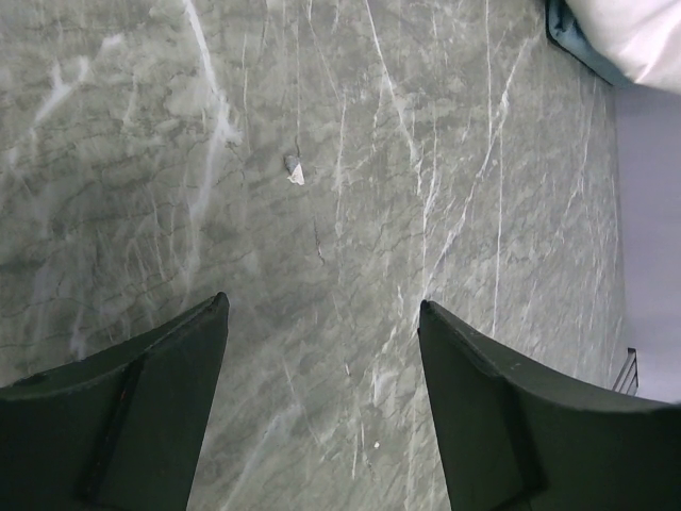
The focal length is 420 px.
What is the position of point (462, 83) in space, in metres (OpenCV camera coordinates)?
(0.088, -0.124, 0.295)

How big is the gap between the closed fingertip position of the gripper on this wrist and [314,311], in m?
0.057

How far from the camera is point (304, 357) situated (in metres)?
0.202

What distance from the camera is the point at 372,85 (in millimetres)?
230

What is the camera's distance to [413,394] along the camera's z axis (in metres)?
0.264

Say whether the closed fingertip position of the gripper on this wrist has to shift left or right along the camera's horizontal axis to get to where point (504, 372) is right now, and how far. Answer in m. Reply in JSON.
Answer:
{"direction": "right", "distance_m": 0.039}

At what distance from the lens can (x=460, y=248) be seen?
0.981ft

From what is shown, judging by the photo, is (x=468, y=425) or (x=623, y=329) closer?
(x=468, y=425)

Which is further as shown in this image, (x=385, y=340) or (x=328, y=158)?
(x=385, y=340)

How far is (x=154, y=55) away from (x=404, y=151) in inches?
5.82

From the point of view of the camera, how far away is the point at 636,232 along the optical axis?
0.638 metres

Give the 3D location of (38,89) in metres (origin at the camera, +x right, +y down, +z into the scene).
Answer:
(-0.091, -0.051, 0.125)

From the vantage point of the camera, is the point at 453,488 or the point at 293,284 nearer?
the point at 453,488

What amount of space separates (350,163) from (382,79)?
0.057 meters

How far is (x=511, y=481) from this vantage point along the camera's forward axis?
70 mm

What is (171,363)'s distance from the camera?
101mm

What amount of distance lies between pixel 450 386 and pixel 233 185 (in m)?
0.116

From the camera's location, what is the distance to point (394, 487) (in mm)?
254

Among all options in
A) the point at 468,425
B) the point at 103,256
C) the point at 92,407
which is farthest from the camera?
the point at 103,256

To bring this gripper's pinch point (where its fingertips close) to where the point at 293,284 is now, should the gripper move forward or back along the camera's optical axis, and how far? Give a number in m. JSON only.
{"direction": "forward", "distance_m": 0.046}

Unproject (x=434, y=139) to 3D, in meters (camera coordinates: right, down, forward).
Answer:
(0.063, -0.078, 0.273)

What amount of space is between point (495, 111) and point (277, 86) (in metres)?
0.215

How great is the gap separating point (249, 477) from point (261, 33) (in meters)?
0.194

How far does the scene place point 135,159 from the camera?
146mm

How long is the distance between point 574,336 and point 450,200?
310 mm

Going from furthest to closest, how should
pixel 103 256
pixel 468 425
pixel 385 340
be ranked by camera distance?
pixel 385 340 > pixel 103 256 > pixel 468 425

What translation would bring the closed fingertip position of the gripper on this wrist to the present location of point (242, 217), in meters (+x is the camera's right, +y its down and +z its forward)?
(-0.035, -0.035, 0.026)
